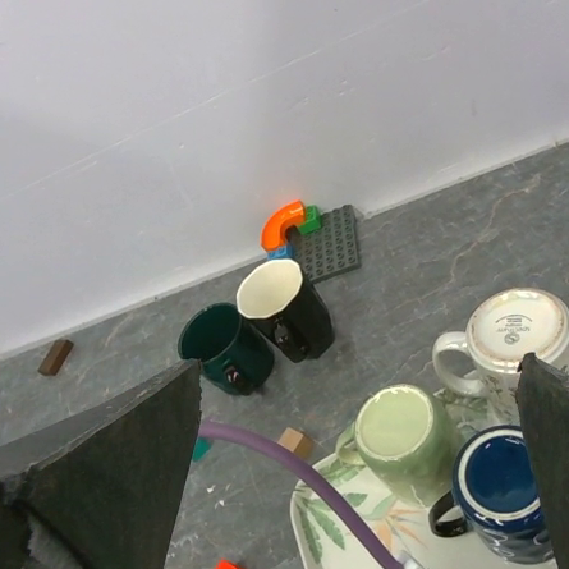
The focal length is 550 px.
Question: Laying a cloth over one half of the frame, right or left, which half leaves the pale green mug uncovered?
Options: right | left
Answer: left

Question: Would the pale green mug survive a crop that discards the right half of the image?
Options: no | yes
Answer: no

